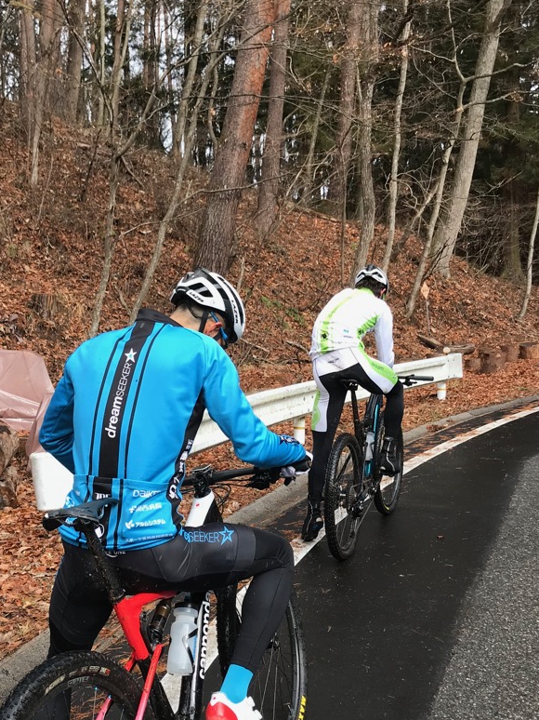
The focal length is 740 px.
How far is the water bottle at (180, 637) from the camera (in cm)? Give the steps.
Edge pixels: (186, 607), (179, 676)
True span ≈ 26.1 cm
Apparent span = sqrt((186 - 179)^2 + (676 - 607)^2) = 69 px
Depth = focal length * true span / apparent span = 740 * 26.1 / 69 = 279.9 cm
